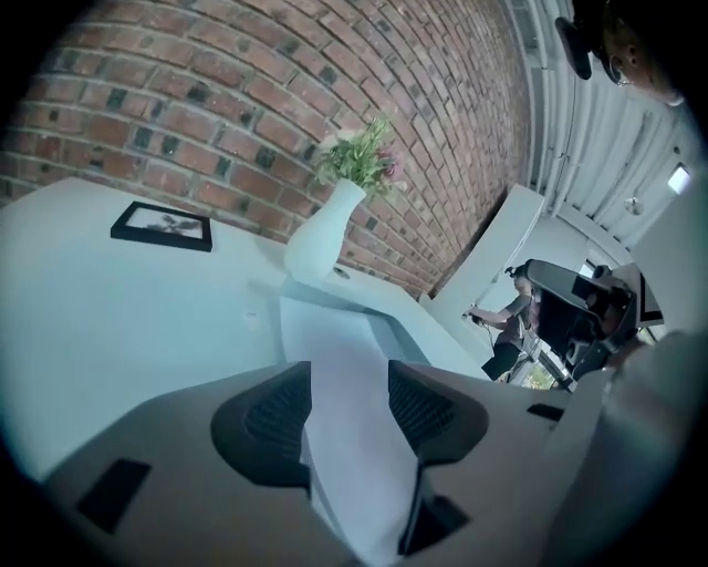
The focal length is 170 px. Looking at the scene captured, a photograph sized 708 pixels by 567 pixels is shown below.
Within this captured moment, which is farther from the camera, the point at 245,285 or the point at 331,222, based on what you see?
the point at 331,222

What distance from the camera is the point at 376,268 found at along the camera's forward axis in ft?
2.47

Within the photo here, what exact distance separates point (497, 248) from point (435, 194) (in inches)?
31.51

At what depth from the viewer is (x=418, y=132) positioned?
41.7 cm

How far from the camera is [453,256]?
1179 millimetres

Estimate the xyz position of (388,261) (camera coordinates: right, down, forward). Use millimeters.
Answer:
(161, -98, 771)

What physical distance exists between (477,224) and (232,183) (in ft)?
4.84

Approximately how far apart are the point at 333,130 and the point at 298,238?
29.2cm

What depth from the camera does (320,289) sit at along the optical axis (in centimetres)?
21.6

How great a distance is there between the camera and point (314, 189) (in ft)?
1.30

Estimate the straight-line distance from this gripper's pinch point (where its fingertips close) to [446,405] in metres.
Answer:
0.07

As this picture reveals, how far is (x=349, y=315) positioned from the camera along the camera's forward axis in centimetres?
26.7

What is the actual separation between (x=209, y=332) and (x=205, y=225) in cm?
23.6

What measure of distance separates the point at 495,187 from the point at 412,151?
3.239ft

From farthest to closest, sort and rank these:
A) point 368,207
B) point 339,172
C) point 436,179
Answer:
point 436,179, point 368,207, point 339,172

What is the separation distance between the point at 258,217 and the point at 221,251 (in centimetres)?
16.5

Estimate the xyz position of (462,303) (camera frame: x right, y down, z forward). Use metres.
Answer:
(0.823, 0.161, 1.139)

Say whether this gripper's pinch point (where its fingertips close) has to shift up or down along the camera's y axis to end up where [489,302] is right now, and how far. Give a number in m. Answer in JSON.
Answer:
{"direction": "down", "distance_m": 0.226}

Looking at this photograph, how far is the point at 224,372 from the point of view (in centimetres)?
11.3

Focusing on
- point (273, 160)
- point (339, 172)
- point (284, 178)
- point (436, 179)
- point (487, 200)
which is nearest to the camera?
point (339, 172)

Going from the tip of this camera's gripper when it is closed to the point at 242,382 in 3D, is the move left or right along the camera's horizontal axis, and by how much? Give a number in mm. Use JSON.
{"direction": "left", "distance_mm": 57}

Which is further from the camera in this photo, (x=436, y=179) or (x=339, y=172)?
(x=436, y=179)

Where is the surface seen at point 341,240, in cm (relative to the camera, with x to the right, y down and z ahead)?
(-2.5, -7.9, 30.9)

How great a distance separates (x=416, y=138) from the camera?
431 millimetres

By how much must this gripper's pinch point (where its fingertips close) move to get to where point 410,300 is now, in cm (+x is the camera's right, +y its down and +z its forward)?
(25.6, 3.1, 64.9)

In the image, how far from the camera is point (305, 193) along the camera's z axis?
1.284ft

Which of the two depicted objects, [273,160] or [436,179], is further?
[436,179]
